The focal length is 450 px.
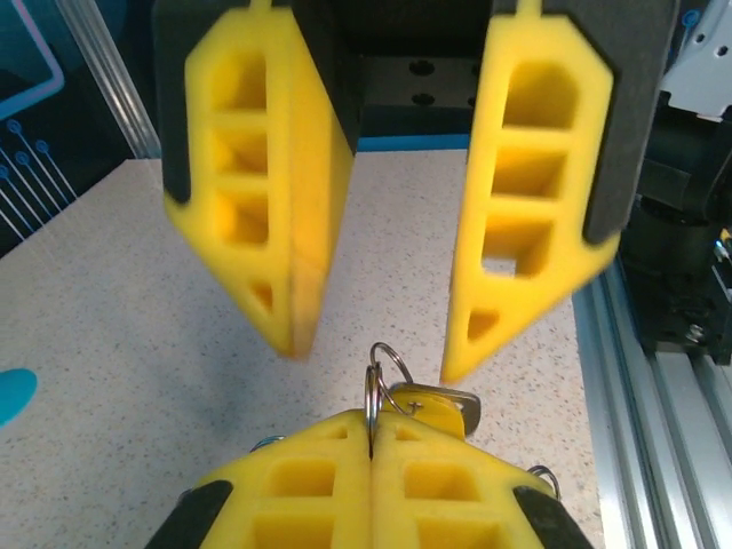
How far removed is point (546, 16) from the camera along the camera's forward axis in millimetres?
64

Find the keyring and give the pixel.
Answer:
[370,389]

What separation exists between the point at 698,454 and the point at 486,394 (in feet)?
0.44

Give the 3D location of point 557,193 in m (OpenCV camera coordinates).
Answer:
(0.030, -0.013, 0.070)

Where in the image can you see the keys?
(448, 400)

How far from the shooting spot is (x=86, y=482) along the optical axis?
32.6 cm

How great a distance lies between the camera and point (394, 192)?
56.7 cm

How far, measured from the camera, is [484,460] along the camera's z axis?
7.0 centimetres

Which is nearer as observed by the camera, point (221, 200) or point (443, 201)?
point (221, 200)

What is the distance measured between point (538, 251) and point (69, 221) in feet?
2.42

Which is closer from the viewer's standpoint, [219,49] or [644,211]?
[219,49]

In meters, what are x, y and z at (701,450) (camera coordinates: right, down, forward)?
(0.212, 0.111, 0.279)

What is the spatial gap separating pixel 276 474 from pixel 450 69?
0.10 metres

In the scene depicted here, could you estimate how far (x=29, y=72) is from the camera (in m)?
0.63

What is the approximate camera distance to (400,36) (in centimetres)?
10.3

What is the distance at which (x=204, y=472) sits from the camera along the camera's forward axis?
0.32 meters

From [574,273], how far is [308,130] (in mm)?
52

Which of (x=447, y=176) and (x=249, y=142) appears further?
(x=447, y=176)

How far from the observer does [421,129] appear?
0.69 m
